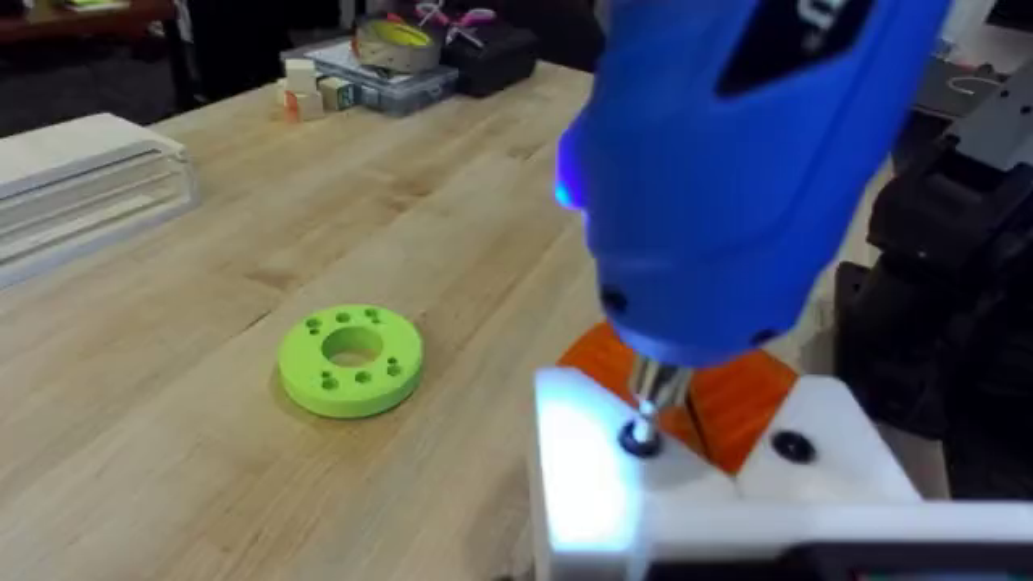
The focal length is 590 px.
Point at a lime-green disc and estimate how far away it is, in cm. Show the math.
Pixel: (352, 347)
Opposite edges: (280, 361), (420, 361)
Span in the image = 420 − 280 = 140 px
Real span ≈ 8.4 cm
Distance = focal length × real span ÷ span in the image = 590 × 8.4 ÷ 140 = 35.4 cm
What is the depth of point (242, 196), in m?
0.53
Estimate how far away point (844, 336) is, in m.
0.45
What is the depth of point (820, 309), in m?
0.50
